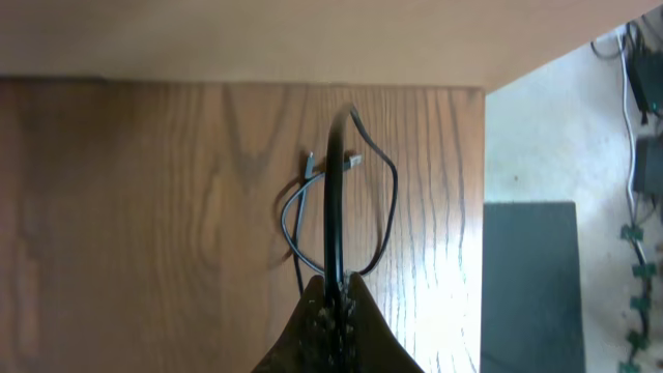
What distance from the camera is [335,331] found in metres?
0.07

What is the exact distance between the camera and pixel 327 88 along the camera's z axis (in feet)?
1.12

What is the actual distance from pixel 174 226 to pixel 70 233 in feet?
0.34

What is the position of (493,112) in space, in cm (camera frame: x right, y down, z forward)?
(57.4, -25.2, 116.2)

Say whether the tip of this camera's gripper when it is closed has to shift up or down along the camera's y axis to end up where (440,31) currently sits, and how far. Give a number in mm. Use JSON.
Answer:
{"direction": "up", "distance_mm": 133}

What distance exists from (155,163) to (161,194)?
32mm

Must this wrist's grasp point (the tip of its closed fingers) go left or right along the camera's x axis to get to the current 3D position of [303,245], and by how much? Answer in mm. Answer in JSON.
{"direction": "left", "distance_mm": 26}

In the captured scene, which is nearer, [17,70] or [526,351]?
[17,70]

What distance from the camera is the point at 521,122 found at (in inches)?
46.14

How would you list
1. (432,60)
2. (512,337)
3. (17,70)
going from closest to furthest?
(432,60) → (17,70) → (512,337)

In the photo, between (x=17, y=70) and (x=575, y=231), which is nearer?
(x=17, y=70)

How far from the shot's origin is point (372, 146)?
344 mm

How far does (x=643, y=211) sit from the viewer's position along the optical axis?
4.000ft

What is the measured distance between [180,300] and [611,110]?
1.51 meters

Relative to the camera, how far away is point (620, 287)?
1.22 m

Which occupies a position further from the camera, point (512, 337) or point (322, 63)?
point (512, 337)

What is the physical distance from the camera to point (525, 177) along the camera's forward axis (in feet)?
3.87

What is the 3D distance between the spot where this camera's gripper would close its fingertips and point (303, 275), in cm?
25.5

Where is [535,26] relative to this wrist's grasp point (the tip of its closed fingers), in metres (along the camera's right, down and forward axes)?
(0.129, -0.134, 0.113)

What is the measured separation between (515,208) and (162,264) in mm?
1177

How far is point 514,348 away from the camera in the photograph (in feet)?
3.86

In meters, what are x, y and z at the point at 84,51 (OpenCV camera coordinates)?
(-0.189, -0.104, 0.258)

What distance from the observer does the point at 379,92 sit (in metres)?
0.34

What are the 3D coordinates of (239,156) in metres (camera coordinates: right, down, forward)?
(-0.089, -0.028, 0.339)

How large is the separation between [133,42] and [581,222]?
1449 millimetres

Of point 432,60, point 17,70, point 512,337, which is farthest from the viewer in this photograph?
point 512,337

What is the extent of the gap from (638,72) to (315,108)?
1.46 m
